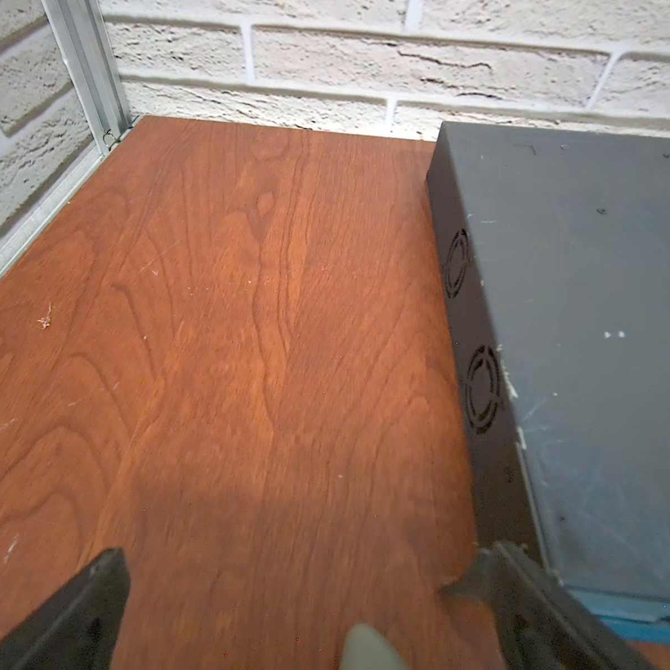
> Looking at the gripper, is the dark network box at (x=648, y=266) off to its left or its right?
right
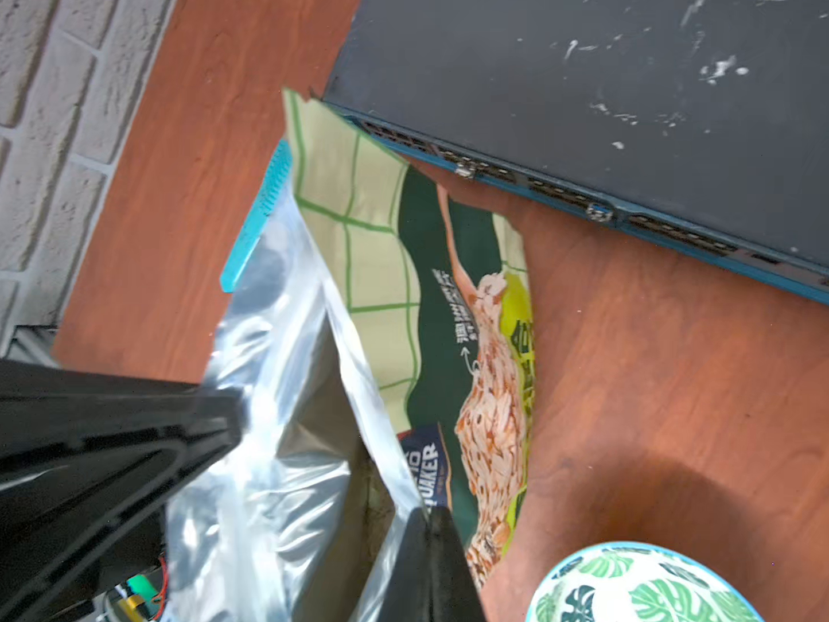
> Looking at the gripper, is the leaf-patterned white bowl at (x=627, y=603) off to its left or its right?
right
